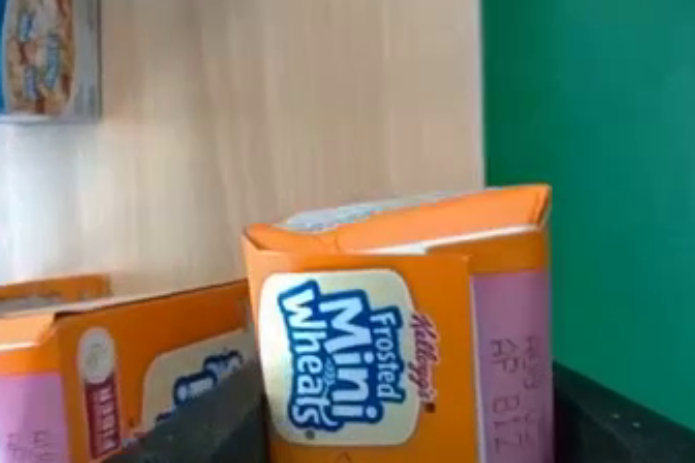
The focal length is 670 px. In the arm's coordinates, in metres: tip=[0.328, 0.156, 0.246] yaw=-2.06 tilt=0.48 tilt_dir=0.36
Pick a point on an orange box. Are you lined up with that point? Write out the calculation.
Orange box: at (400, 286)
Going straight down, the gripper lands at: (404, 387)
Offset right in the image ≈ 0.007 m
Offset up in the image ≈ 0.019 m
Image right, in the arm's axes = (cos(yaw), sin(yaw)) = (cos(-2.06), sin(-2.06)) = (-0.470, -0.883)
Image up, in the arm's axes = (-sin(yaw), cos(yaw)) = (0.883, -0.470)
Move = offset right * image right + offset up * image up = 0.007 * (-0.470, -0.883) + 0.019 * (0.883, -0.470) = (0.013, -0.015) m
Target = tip + move = (0.328, 0.156) + (0.013, -0.015) = (0.341, 0.141) m
Distance to move = sqrt(0.013^2 + (-0.015)^2) = 0.01985 m
Lined up (within 0.02 m)? 0.01985 < 0.02, so yes
